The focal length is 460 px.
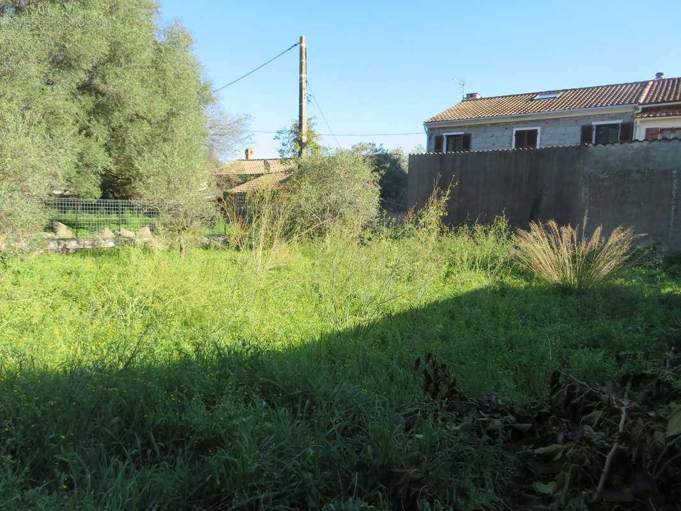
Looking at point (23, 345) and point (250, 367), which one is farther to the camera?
point (23, 345)

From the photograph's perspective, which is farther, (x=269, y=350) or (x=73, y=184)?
(x=73, y=184)

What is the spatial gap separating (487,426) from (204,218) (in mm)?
8289

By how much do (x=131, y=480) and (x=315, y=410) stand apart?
105 cm

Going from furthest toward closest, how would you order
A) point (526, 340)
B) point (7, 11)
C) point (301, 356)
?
1. point (7, 11)
2. point (526, 340)
3. point (301, 356)

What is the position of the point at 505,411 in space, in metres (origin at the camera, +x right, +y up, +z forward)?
(0.92, -0.87, 2.58)

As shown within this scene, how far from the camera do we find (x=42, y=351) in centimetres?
370

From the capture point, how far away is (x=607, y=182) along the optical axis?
10.5m

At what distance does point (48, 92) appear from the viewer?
39.8 ft

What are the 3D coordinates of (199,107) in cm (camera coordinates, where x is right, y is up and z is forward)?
(-550, 577, 1803)

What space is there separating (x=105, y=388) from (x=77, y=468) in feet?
1.94

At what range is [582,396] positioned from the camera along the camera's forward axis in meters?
2.37

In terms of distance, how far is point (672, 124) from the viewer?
16234 millimetres

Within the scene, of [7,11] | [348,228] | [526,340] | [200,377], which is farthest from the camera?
[7,11]

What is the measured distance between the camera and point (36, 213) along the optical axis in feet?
25.1

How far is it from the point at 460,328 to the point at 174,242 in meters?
6.66

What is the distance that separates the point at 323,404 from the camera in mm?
2734

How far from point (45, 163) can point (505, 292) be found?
769 centimetres

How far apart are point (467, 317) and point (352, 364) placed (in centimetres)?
210

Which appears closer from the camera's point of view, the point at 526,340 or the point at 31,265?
the point at 526,340

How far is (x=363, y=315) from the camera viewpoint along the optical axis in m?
4.66

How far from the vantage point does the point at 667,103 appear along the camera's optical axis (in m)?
16.3

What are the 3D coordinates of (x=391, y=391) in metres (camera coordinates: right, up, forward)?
(0.33, -0.90, 3.04)
